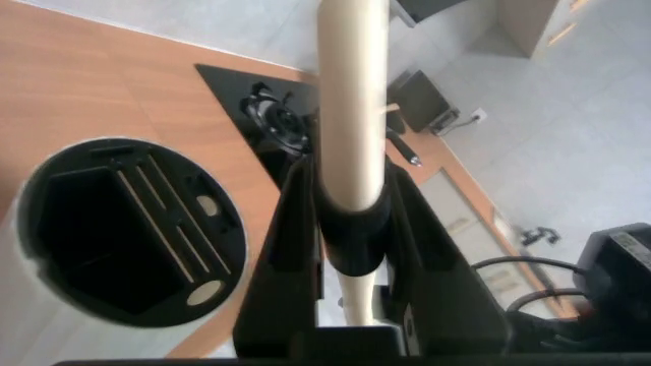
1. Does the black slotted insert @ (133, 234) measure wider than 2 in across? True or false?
True.
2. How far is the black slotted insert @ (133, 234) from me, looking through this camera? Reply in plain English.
The camera is separated from the black slotted insert @ (133, 234) by 20.1 cm.
